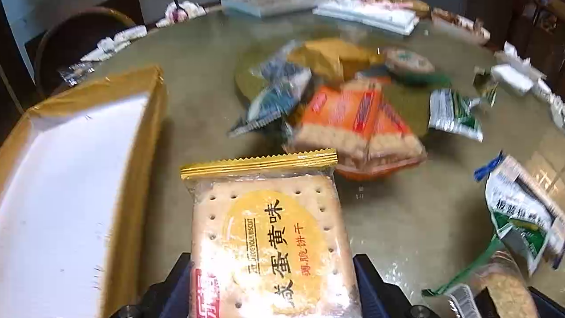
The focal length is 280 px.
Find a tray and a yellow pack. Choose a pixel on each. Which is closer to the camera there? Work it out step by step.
Tray: at (55, 196), depth ≈ 20.9 cm
Yellow pack: at (269, 254), depth ≈ 11.2 cm
Compare the depths: 11.2 < 20.9
Closer: yellow pack
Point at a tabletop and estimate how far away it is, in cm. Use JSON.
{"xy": [411, 214], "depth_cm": 22.6}
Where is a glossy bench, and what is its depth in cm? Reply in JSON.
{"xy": [433, 241], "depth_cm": 20.7}
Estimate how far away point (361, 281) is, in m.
0.102
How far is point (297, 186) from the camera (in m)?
0.132
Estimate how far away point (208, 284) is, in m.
0.103
